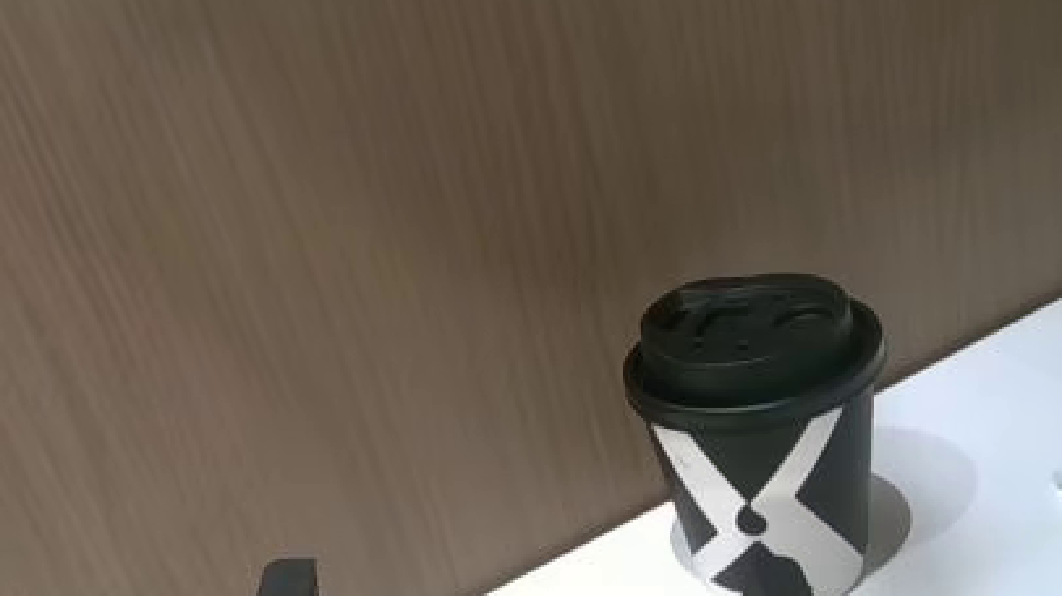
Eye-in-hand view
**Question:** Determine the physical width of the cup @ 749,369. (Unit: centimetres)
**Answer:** 7.6 centimetres.

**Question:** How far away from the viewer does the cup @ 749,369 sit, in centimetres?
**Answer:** 33.0 centimetres.

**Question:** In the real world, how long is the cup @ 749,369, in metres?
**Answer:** 0.115 metres.

